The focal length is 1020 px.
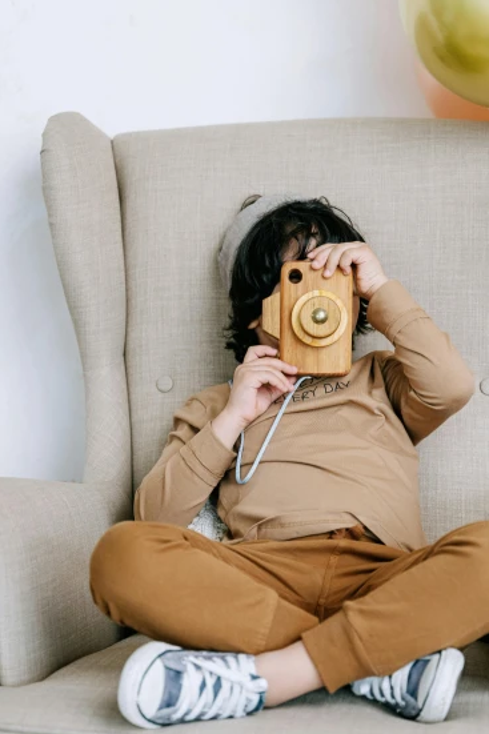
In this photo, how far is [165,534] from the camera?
0.98 m

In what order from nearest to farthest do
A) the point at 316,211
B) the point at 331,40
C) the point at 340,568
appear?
the point at 340,568, the point at 316,211, the point at 331,40

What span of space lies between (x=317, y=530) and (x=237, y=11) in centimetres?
86

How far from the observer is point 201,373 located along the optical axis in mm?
1368

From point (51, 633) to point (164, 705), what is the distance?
0.23 meters

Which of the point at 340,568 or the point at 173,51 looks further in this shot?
the point at 173,51

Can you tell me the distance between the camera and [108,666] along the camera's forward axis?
3.35ft

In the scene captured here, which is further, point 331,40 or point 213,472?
point 331,40

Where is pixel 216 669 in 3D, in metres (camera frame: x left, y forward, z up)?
(0.02, 0.88, -0.26)

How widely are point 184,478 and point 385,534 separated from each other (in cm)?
24

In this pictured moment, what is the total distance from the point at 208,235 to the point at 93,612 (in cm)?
52

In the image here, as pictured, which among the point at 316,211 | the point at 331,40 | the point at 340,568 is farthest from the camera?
the point at 331,40

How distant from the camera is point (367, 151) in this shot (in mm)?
1368

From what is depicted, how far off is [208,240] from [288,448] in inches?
13.2

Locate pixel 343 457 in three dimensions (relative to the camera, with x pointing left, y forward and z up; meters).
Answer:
(-0.11, 1.18, -0.11)

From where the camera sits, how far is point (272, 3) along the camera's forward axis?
5.15 ft

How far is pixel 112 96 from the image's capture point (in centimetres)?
160

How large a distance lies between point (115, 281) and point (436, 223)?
437 millimetres

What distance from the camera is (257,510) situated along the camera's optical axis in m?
1.17

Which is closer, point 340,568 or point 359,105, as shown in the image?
point 340,568

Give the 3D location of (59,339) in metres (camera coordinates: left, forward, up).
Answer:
(0.29, 1.62, 0.04)

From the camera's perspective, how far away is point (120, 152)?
1.45m

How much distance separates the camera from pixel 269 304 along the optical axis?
1.24 metres
